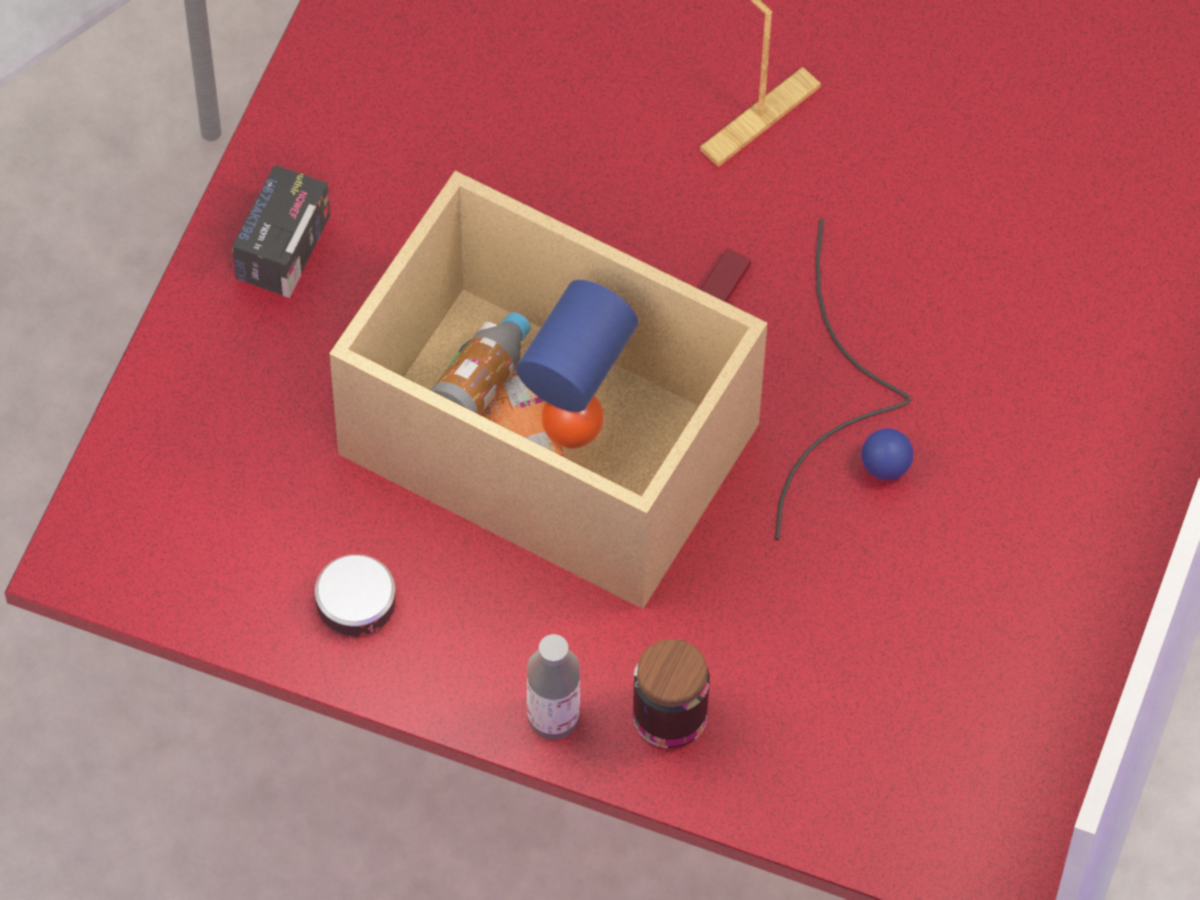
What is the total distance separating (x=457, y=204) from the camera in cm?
475.4

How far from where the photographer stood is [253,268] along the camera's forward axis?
4.89 m

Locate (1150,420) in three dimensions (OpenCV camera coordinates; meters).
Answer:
(0.604, -0.032, 4.853)

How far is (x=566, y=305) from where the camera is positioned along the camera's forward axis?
4.66 metres

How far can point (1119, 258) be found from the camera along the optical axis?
16.248ft

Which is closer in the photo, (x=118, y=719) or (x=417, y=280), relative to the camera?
(x=417, y=280)

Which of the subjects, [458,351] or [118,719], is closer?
[458,351]

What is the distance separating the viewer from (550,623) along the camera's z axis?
4.73 m

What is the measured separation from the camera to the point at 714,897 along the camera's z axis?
214.65 inches

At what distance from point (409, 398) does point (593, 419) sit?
8.25 inches

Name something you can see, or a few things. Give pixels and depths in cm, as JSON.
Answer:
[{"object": "bottle", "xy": [553, 689], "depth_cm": 455.8}, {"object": "ball", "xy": [573, 425], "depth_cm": 469.1}]

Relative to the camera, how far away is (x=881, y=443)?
4.77m

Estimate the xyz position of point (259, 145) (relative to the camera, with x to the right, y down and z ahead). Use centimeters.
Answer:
(-38.6, -34.5, 501.3)

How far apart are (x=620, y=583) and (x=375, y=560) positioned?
0.862 feet

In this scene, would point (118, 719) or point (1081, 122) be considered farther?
point (118, 719)

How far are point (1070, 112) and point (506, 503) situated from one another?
847 millimetres

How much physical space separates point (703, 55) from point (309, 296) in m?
0.55

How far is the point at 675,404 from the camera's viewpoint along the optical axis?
4854 mm
